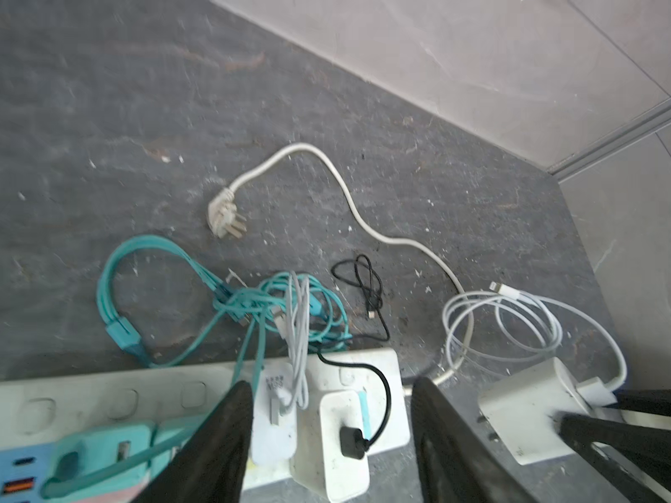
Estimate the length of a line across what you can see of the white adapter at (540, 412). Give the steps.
True span ~ 6.2 cm
Endpoints: (502, 441), (580, 383)
Span in pixels = sqrt((580 - 502)**2 + (441 - 383)**2) = 97 px
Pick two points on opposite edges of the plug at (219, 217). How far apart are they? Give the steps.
True span ~ 2.8 cm
Endpoints: (207, 222), (236, 211)
Span in pixels = sqrt((236 - 207)**2 + (222 - 211)**2) = 31 px
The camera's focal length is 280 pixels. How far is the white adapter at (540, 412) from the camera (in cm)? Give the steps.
Depth = focal length * true span / span in pixels = 280 * 6.2 / 97 = 17.9 cm
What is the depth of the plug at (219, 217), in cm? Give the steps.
Depth = focal length * true span / span in pixels = 280 * 2.8 / 31 = 25.3 cm
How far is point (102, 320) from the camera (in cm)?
21.8
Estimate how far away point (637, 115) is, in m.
0.616
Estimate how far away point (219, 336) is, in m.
0.249
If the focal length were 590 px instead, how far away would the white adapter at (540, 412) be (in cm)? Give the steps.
Depth = focal length * true span / span in pixels = 590 * 6.2 / 97 = 37.7 cm
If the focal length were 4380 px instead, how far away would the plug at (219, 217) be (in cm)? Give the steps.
Depth = focal length * true span / span in pixels = 4380 * 2.8 / 31 = 395.6 cm
